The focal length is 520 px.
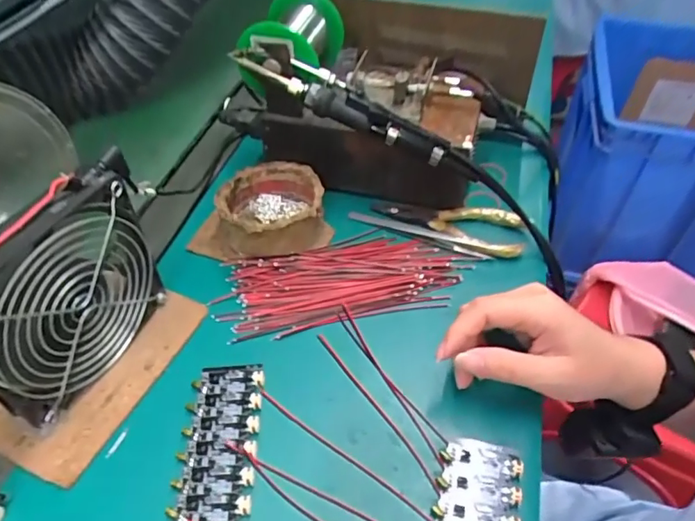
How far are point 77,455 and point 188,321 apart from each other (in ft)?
0.362

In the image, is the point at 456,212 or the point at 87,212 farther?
the point at 456,212

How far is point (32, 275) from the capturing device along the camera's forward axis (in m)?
0.279

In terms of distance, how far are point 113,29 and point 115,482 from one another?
41.8cm

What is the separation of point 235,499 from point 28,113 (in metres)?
0.274

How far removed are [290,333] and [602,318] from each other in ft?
1.955

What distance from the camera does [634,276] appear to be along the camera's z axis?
2.494 ft

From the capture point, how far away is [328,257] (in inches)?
16.48

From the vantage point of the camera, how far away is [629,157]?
0.877m

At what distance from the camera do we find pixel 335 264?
41.4cm

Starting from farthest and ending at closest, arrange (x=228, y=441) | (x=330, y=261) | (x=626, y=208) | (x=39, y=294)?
1. (x=626, y=208)
2. (x=330, y=261)
3. (x=228, y=441)
4. (x=39, y=294)

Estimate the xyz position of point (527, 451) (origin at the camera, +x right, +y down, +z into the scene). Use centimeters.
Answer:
(10.7, 11.4, 31.1)

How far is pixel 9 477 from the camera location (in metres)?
0.306

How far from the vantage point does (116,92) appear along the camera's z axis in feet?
1.811

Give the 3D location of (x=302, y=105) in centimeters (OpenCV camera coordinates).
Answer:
(-3.6, -12.5, 42.2)

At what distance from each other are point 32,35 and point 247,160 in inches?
8.93

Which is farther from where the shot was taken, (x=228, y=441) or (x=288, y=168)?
(x=288, y=168)

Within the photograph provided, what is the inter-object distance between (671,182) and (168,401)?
0.903 metres

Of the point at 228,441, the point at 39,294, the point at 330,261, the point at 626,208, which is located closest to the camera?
the point at 39,294

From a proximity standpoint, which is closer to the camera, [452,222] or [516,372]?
[516,372]

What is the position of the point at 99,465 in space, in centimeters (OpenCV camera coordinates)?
(-14.8, 12.3, 31.3)

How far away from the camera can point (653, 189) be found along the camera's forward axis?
3.037ft

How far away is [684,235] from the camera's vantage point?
3.231 ft
